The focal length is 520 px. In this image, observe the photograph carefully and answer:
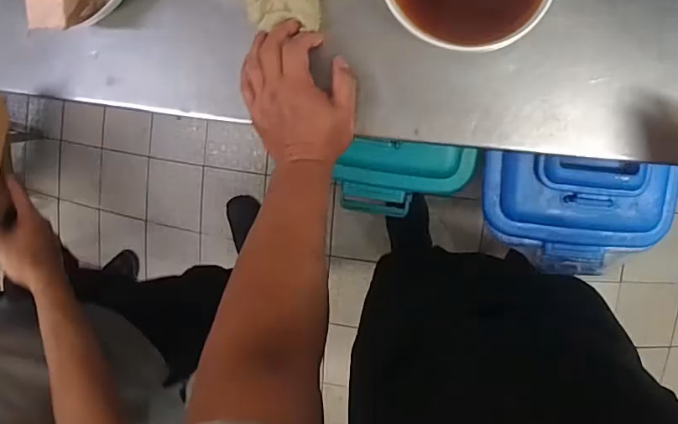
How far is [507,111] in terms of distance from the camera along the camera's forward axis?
49.6 cm

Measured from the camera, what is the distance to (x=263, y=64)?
1.670 ft

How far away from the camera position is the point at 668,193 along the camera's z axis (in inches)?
26.67

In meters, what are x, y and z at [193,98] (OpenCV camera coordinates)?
(-0.178, -0.130, 0.599)

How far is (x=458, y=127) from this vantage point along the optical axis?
50.9cm

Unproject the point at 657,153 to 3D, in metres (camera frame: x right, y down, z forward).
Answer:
(0.337, -0.051, 0.474)

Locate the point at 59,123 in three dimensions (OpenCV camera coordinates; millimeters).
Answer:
(-987, -253, 1602)

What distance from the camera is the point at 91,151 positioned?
5.262 feet

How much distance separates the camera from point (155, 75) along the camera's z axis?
1.953 ft

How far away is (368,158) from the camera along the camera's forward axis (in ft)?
2.654

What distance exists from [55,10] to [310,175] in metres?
0.360

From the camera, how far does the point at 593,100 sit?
18.64 inches

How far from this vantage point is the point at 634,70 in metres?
0.458
